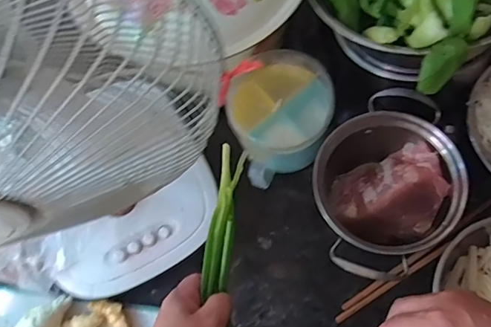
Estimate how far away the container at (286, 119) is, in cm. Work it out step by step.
Edge pixels: (267, 51), (267, 188)
Actual size ≈ 16.5 cm
Size in pixels = 188 − 51 = 137 px
Focal length ≈ 450 px
Distance from the camera = focal length × actual size / size in pixels = 450 × 16.5 / 137 = 54.2 cm
